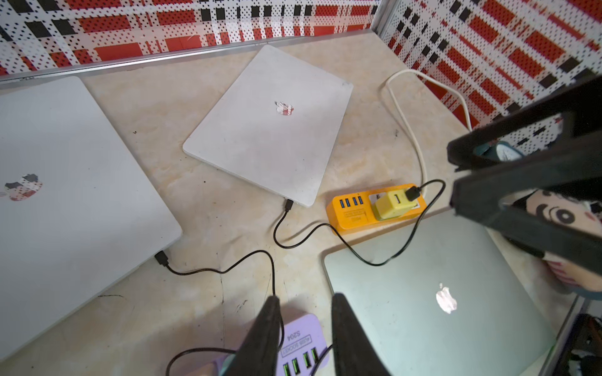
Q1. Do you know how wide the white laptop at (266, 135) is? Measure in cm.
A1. 21.2 centimetres.

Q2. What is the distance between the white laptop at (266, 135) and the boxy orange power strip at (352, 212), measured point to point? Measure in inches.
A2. 7.2 inches.

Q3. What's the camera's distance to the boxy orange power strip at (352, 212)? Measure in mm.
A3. 307 millimetres.

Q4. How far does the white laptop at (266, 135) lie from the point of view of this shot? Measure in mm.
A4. 355 millimetres.

